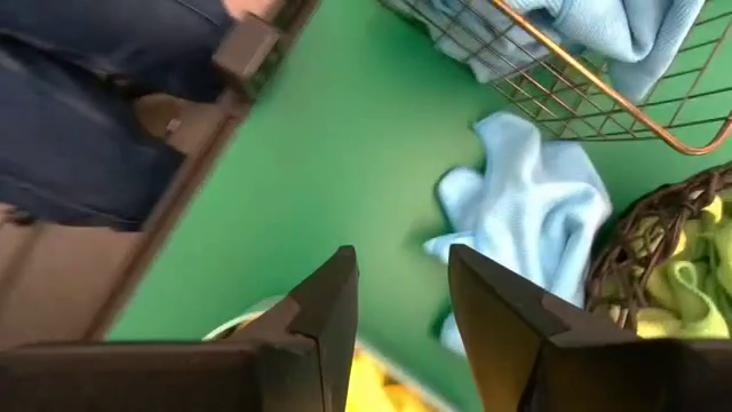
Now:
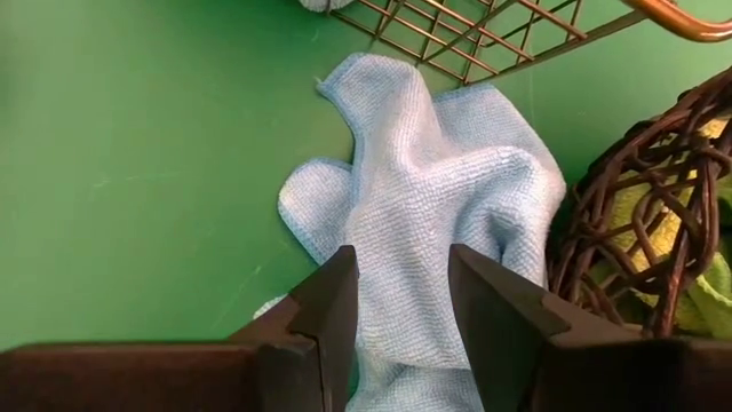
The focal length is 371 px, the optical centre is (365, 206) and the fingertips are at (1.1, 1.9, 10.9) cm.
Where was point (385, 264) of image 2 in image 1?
[503, 231]
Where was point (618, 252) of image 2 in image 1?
[633, 249]
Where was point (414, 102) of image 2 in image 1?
[531, 147]
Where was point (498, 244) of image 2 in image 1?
[567, 231]
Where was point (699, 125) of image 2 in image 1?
[690, 191]
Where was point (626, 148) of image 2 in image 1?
[652, 196]
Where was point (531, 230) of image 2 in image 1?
[587, 227]
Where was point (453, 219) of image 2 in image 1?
[544, 214]
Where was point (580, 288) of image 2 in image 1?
[607, 264]
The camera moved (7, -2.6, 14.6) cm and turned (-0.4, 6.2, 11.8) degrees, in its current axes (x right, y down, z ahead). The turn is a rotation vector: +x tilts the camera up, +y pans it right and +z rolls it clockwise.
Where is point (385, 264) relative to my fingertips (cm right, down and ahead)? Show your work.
In image 1: (503, 231)
Lens distortion: small
Without the rotation = (503, 231) rotated by (0.4, -6.2, -11.8) degrees = (461, 204)
Shift in x = 461 - 385 = 76 px
Pixels from centre = 461 - 365 = 96 px
Depth = (focal length * move right - pixels from centre * move ahead) / shift = (371 * 7 - 96 * 14.6) / 76 = (2597 - 1401.6) / 76 = 1195.4 / 76 = 15.7 cm
Right of the camera = (x - centre x) * depth / focal length = (385 - 365) * 15.7 / 371 = 0.8 cm
Down from the camera = (y - centre y) * depth / focal length = (264 - 206) * 15.7 / 371 = 2.5 cm
Offset = (right, down, depth) - fingertips = (0.8, 2.5, 15.7) - (1.1, 1.9, 10.9) = (-0.3, 0.6, 4.8) cm
Would the fingertips close on that exact spot? no
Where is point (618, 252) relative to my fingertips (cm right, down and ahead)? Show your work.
In image 1: (633, 249)
Lens distortion: small
Without the rotation = (633, 249) rotated by (0.4, -6.2, -11.8) degrees = (579, 196)
Shift in y = 196 - 252 = -56 px
Pixels from centre = 196 - 206 = -10 px
Depth = (focal length * move down - pixels from centre * move ahead) / shift = (371 * (-2.6) - (-10) * 14.6) / (-56) = (-964.6 - (-146)) / (-56) = -818.6 / (-56) = 14.6 cm
Right of the camera = (x - centre x) * depth / focal length = (618 - 365) * 14.6 / 371 = 10.0 cm
Down from the camera = (y - centre y) * depth / focal length = (252 - 206) * 14.6 / 371 = 1.8 cm
Offset = (right, down, depth) - fingertips = (10.0, 1.8, 14.6) - (1.1, 1.9, 10.9) = (8.9, -0.1, 3.7) cm
Would the fingertips close on that exact spot? no
